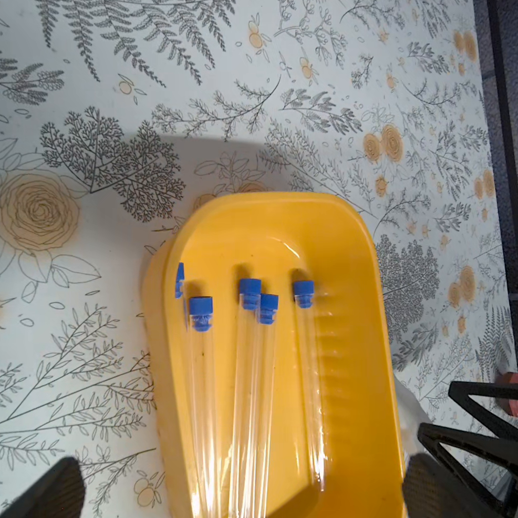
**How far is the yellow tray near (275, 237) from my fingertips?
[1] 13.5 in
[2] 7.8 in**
2

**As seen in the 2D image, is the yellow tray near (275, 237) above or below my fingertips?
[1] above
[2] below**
1

